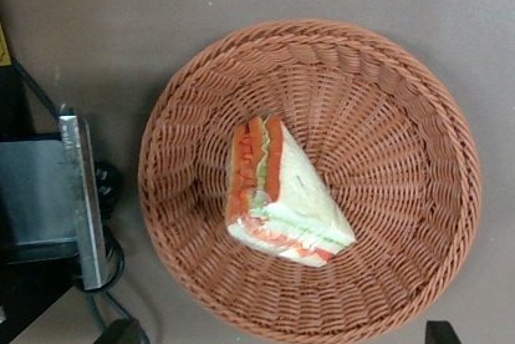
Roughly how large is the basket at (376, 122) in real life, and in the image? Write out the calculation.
Actual size ≈ 28.8 cm
Edges: (140, 169), (478, 195)
Size in the image = sqrt((478 - 140)^2 + (195 - 169)^2) = 339 px
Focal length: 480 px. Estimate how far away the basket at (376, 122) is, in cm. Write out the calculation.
Distance from the camera = focal length * actual size / size in the image = 480 * 28.8 / 339 = 40.8 cm
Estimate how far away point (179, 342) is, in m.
0.532
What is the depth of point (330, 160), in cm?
43.8
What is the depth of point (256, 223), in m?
0.340
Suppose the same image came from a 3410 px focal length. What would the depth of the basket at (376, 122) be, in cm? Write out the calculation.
Distance from the camera = focal length * actual size / size in the image = 3410 * 28.8 / 339 = 289.7 cm
